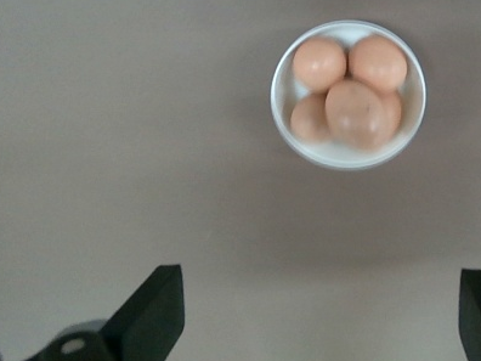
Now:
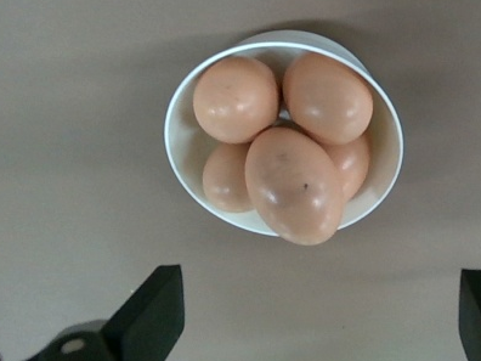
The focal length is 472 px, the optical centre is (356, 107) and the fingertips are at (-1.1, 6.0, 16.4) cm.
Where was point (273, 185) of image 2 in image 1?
[347, 109]
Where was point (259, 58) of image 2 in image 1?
[335, 39]
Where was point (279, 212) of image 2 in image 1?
[350, 126]
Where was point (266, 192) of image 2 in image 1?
[341, 115]
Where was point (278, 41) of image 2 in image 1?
[353, 23]
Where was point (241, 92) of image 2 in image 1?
[325, 56]
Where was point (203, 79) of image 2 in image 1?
[302, 47]
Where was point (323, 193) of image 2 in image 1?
[377, 116]
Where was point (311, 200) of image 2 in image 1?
[370, 119]
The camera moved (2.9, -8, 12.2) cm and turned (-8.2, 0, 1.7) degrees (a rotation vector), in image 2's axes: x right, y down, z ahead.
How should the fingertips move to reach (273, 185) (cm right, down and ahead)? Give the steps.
In image 1: (347, 109)
Lens distortion: small
Without the rotation = (347, 109) rotated by (8.2, 0, -1.7) degrees = (346, 41)
Disparity in y = 41 - 185 = -144 px
Pixels from centre = 41 - 107 = -66 px
Depth = (focal length * move down - pixels from centre * move ahead) / disparity = (472 * (-8) - (-66) * 12.2) / (-144) = (-3776 - (-805.2)) / (-144) = -2970.8 / (-144) = 20.6 cm
Right of the camera = (x - centre x) * depth / focal length = (273 - 356) * 20.6 / 472 = -3.6 cm
Down from the camera = (y - centre y) * depth / focal length = (185 - 107) * 20.6 / 472 = 3.4 cm
From the fingertips = (right, down, depth) - fingertips = (-3.6, 3.4, 20.6) - (-1.1, 6.0, 16.4) = (-2.5, -2.6, 4.2) cm
Would closing now pinch that exact spot? no
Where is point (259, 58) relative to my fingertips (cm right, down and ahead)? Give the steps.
In image 1: (335, 39)
Lens distortion: small
Without the rotation = (335, 39) rotated by (8.2, 0, -1.7) degrees = (331, -31)
Disparity in y = -31 - 58 = -89 px
Pixels from centre = -31 - 107 = -138 px
Depth = (focal length * move down - pixels from centre * move ahead) / disparity = (472 * (-8) - (-138) * 12.2) / (-89) = (-3776 - (-1683.6)) / (-89) = -2092.4 / (-89) = 23.5 cm
Right of the camera = (x - centre x) * depth / focal length = (259 - 356) * 23.5 / 472 = -4.8 cm
Down from the camera = (y - centre y) * depth / focal length = (58 - 107) * 23.5 / 472 = -2.4 cm
From the fingertips = (right, down, depth) - fingertips = (-4.8, -2.4, 23.5) - (-1.1, 6.0, 16.4) = (-3.7, -8.4, 7.1) cm
Would closing now pinch that exact spot? no
